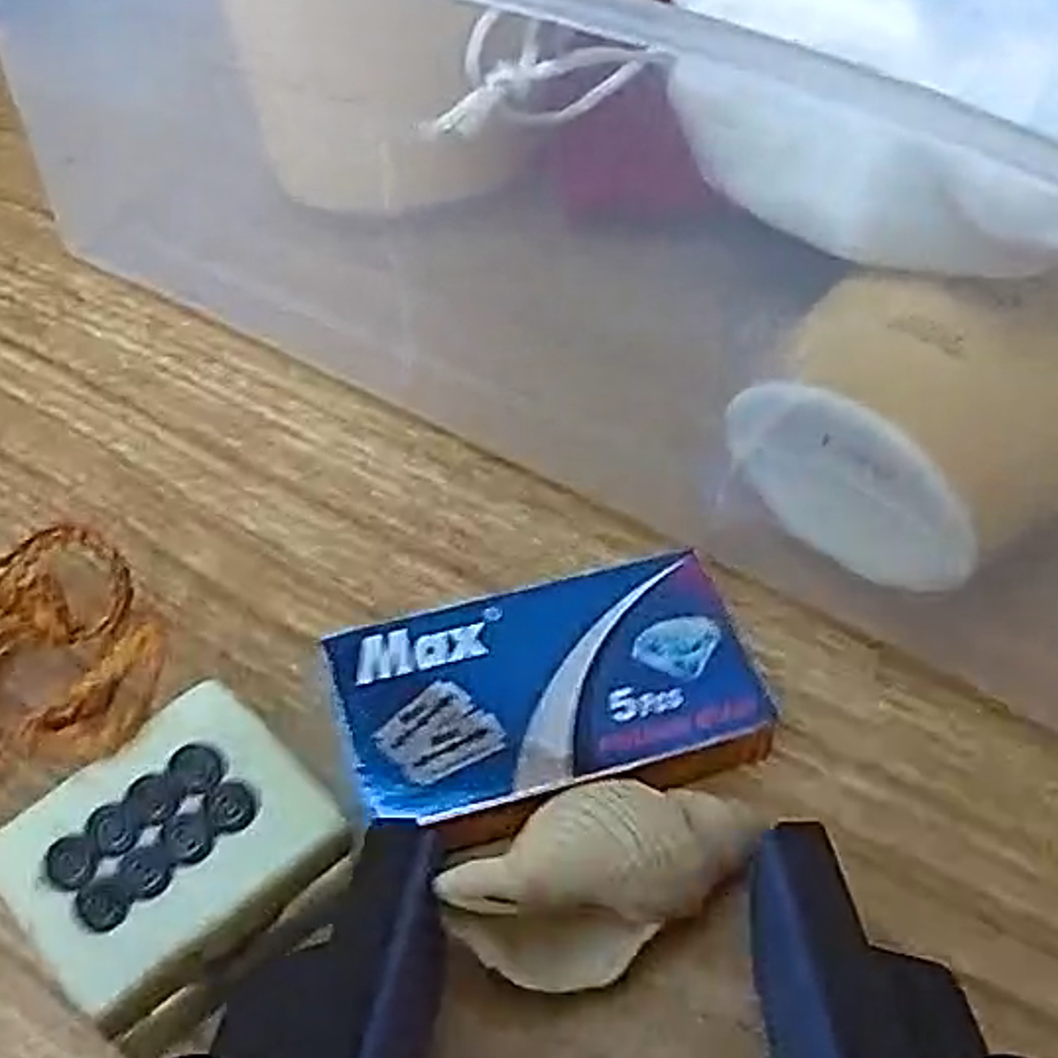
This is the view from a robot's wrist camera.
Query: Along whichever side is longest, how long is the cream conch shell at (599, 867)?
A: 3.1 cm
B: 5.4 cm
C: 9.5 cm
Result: A
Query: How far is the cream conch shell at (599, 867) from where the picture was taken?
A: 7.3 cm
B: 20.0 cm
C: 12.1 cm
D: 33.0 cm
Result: C
